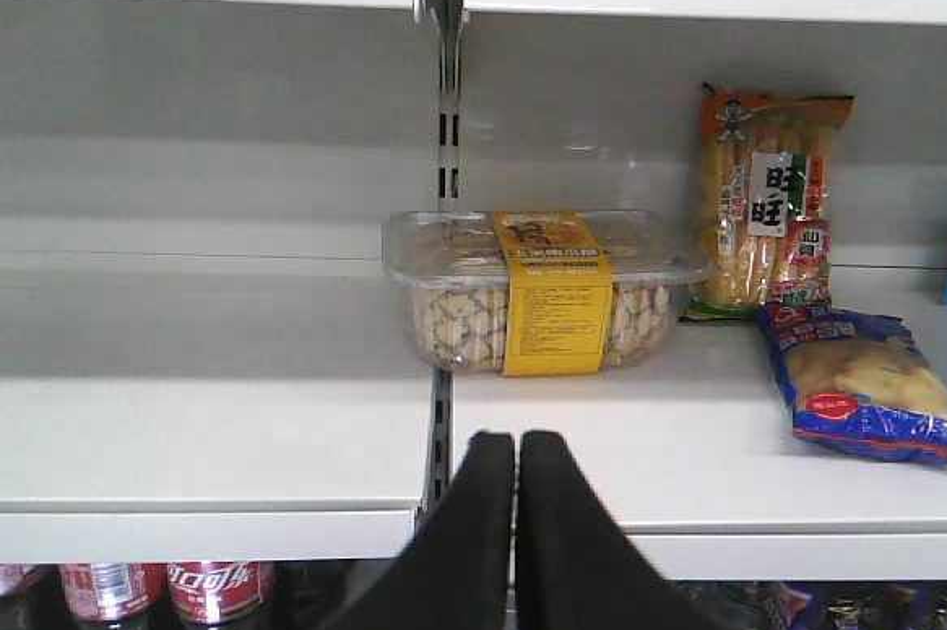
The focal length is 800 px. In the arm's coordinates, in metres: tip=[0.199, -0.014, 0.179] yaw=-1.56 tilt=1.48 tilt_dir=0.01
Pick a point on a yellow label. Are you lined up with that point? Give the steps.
Yellow label: at (561, 278)
Spot straight below the gripper: below the picture
Gap right in the picture ~ 0.041 m
Gap up in the picture ~ 0.399 m
Picture right, in the arm's axes = (cos(yaw), sin(yaw)) = (cos(-1.56), sin(-1.56)) = (0.011, -1.000)
Picture up, in the arm's axes = (-sin(yaw), cos(yaw)) = (1.000, 0.011)
Move = gap right * picture right + gap up * picture up = 0.041 * (0.011, -1.000) + 0.399 * (1.000, 0.011) = (0.399, -0.037) m
Goal = tip + move = (0.199, -0.014) + (0.399, -0.037) = (0.598, -0.051) m
Distance to move = sqrt(0.399**2 + (-0.037)**2) = 0.401 m
Lined up (within 0.02 m)? 0.401 >= 0.02, so no
